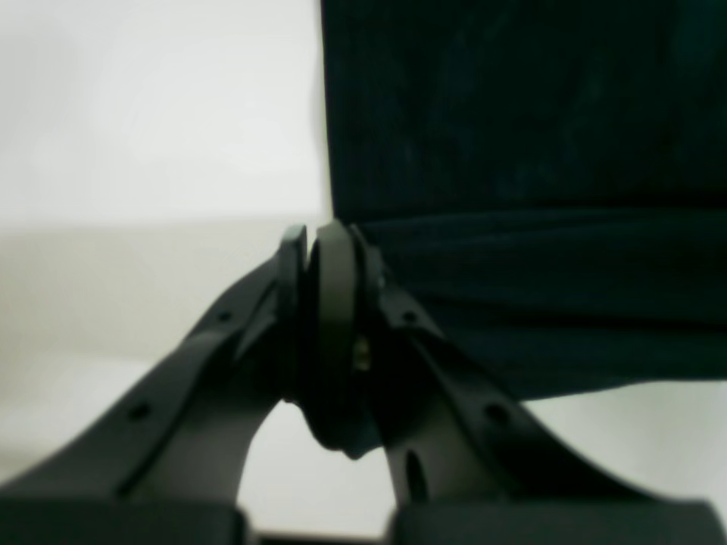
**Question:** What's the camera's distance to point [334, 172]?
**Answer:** Approx. 19.6 centimeters.

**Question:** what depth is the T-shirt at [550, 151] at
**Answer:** Approx. 20.0 centimeters.

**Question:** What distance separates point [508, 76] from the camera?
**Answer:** Approx. 19.5 centimeters.

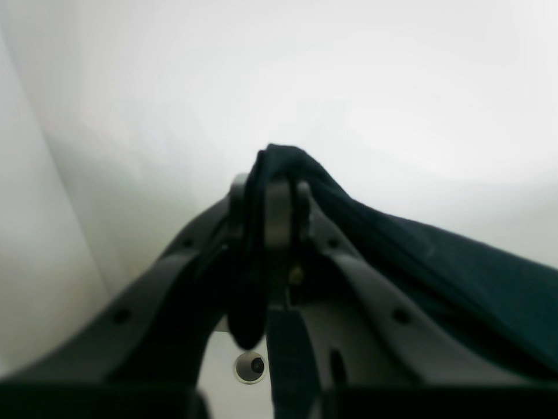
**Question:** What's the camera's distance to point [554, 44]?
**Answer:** Approx. 45.2 centimeters.

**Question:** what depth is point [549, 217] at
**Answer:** Approx. 57.2 centimeters.

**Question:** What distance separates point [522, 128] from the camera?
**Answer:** Approx. 50.5 centimeters.

